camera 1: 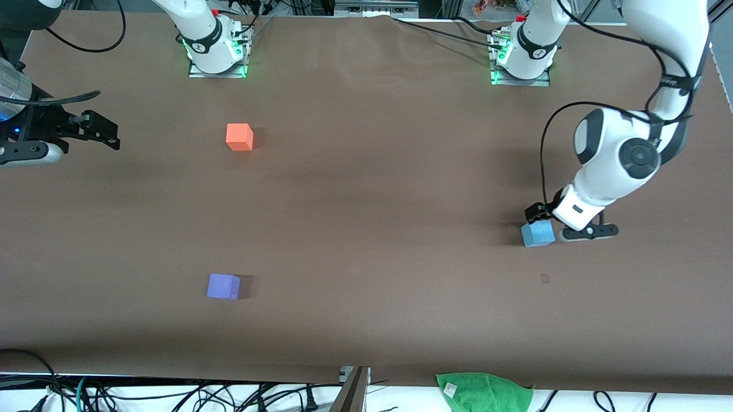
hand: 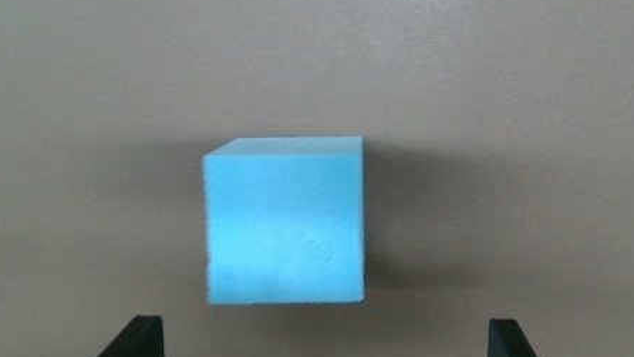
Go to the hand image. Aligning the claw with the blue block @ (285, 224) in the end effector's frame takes 2.1 cm to the left and 1.6 cm up.
